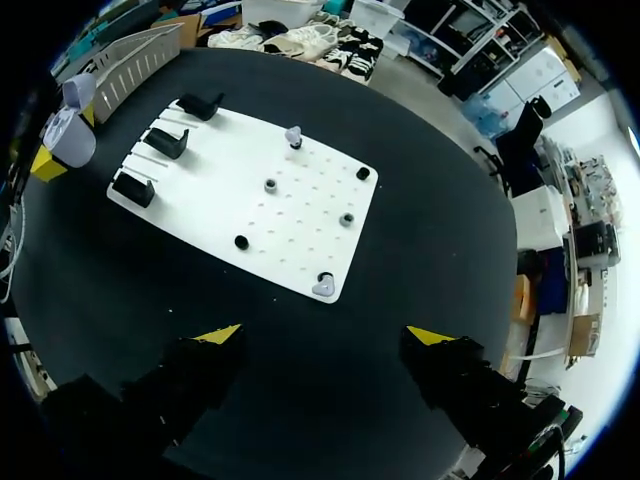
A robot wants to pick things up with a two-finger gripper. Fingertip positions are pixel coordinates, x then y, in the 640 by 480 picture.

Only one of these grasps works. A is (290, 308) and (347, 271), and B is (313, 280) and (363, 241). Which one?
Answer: A

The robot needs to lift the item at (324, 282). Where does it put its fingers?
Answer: [[307, 271], [331, 303]]

